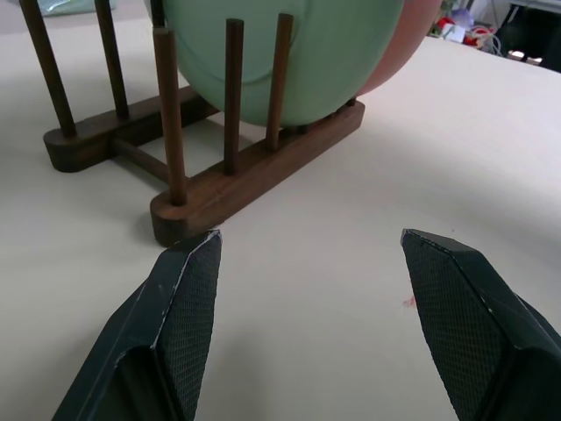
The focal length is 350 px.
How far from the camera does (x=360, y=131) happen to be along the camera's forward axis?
300 millimetres

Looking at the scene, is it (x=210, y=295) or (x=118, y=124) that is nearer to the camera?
(x=210, y=295)

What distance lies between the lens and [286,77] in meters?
0.20

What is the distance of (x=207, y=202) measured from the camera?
0.18 meters

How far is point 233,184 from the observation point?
19.0cm

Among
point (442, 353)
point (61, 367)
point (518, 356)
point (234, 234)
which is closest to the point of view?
point (518, 356)

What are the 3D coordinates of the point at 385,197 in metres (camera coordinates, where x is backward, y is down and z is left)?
(-0.228, -0.010, -0.069)

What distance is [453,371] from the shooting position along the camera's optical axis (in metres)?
0.08

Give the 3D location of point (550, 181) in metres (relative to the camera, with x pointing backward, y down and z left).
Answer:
(-0.274, -0.025, -0.216)

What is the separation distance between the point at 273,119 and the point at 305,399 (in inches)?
5.88

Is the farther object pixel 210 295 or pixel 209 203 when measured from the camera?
pixel 209 203

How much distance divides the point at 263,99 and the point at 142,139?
9.1 cm

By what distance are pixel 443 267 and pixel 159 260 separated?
0.06 m

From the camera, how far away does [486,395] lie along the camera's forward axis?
0.06m

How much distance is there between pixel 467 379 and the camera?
70 mm

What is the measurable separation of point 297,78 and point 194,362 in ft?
0.54

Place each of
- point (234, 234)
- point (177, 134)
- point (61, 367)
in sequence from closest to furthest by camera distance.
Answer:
point (61, 367)
point (177, 134)
point (234, 234)

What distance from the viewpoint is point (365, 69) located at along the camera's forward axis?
18.8cm

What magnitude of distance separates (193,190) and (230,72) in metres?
0.06

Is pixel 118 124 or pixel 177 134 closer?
pixel 177 134

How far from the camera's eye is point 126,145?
0.21 metres

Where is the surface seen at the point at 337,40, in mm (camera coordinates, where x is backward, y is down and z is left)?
(-175, -88, -29)

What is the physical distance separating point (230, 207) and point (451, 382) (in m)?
0.14
